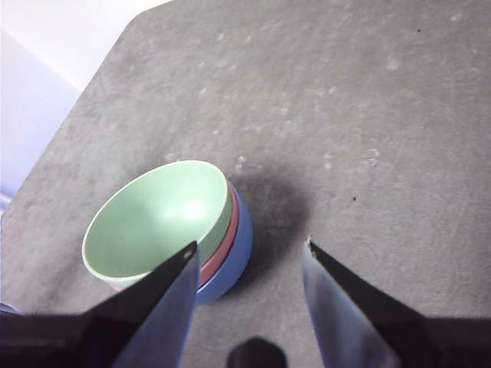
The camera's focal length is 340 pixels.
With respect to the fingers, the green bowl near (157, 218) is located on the left.
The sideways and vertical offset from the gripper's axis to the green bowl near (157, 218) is 10.7 centimetres to the left and 11.0 centimetres down.
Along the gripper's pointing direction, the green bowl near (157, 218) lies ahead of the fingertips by 24.1 centimetres.
